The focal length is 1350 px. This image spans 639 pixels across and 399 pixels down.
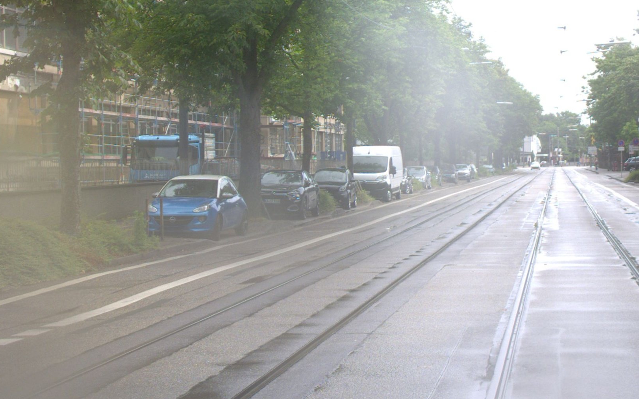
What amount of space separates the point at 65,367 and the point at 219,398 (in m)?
2.05

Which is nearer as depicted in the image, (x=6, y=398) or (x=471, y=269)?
(x=6, y=398)

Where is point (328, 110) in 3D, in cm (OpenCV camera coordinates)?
(30, -307, 4693)

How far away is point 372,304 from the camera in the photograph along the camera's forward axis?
48.1ft

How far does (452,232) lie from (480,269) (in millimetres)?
10730

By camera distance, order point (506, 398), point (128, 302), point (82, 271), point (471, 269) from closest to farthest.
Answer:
point (506, 398), point (128, 302), point (471, 269), point (82, 271)

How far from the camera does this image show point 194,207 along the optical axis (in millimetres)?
30094

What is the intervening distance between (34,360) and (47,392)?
6.48 ft

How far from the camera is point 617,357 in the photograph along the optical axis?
10.4 meters

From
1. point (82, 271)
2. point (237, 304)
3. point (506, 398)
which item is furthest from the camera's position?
point (82, 271)

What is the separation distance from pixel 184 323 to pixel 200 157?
36096 millimetres

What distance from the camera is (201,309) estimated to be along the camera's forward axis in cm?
1471

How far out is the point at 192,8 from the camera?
32928 mm

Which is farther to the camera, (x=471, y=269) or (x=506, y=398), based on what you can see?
(x=471, y=269)

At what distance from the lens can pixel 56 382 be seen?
9645 millimetres

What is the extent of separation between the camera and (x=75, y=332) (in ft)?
42.8

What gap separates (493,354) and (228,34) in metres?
22.5

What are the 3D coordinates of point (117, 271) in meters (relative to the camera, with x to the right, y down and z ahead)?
(-3.18, 1.12, 21.25)

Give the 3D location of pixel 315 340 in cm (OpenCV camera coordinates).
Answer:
(-4, 122, 1179)

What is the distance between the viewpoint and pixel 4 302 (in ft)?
57.9

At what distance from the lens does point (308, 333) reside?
488 inches

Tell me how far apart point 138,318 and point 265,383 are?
4.71 m

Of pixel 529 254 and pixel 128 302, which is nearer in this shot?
pixel 128 302
